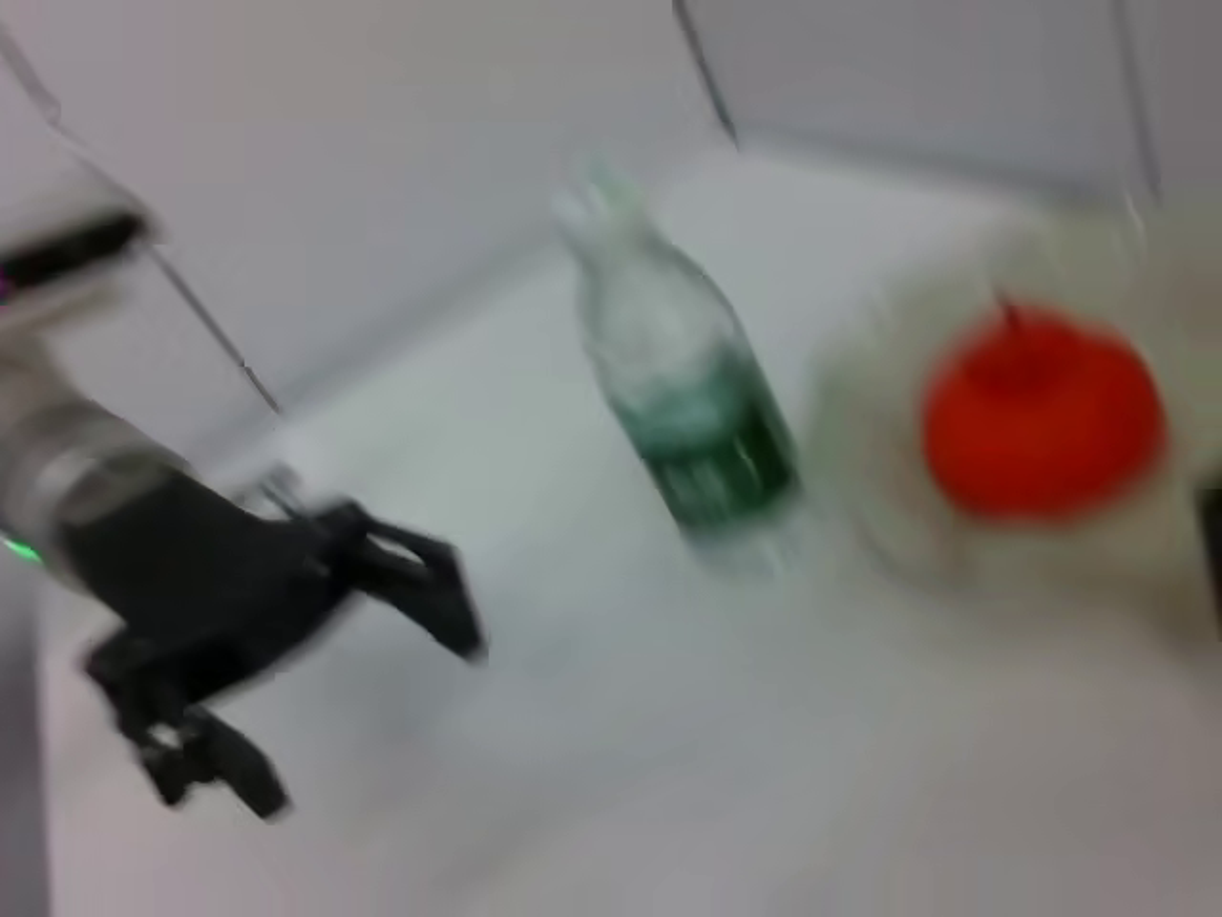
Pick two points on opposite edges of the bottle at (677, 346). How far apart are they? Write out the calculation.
True span ≈ 6.0 cm
Endpoints: (600, 389), (736, 315)
Span in pixels = √((736 − 600)² + (389 − 315)²) = 155 px
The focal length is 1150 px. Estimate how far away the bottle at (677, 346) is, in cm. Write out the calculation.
Distance from the camera = focal length × true span ÷ span in pixels = 1150 × 6.0 ÷ 155 = 44.5 cm
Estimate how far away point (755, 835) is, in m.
0.38
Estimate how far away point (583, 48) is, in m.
0.85
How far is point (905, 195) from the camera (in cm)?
68.2
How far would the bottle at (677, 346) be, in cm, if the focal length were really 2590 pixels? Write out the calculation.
Distance from the camera = focal length × true span ÷ span in pixels = 2590 × 6.0 ÷ 155 = 100.3 cm
